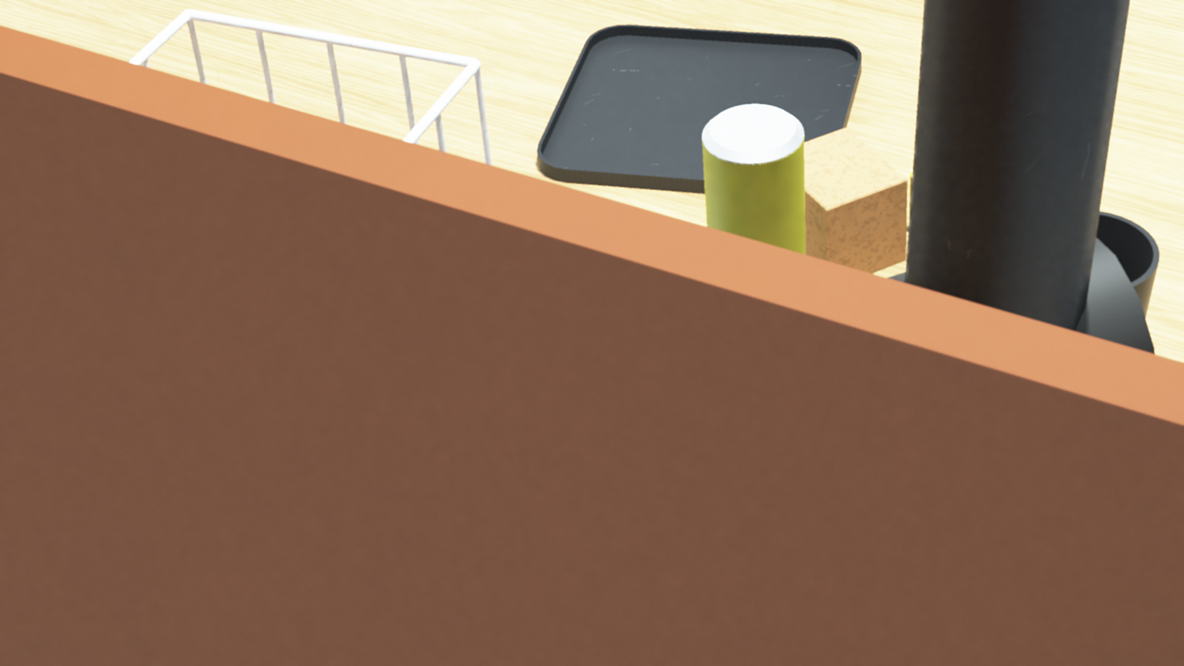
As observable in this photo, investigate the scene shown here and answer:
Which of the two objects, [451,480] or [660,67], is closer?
[451,480]

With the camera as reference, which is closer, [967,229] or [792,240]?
[967,229]

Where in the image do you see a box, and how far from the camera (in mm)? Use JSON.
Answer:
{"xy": [853, 204], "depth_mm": 1197}

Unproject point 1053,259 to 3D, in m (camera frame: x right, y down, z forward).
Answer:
(0.183, -0.029, 0.851)

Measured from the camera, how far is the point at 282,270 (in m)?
0.593

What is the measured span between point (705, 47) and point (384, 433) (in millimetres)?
862

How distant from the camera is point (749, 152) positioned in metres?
1.102

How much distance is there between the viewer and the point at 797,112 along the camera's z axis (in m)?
1.365

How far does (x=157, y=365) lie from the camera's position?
0.654m

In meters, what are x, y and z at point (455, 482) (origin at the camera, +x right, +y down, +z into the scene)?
(-0.039, 0.042, 0.608)

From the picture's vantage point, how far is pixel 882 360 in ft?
1.618

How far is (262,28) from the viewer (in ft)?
3.948

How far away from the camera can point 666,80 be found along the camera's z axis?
4.615 feet

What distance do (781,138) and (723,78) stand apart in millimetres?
301

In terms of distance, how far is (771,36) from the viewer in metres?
1.428

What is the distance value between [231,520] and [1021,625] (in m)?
0.273

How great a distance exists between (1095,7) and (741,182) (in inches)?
13.93
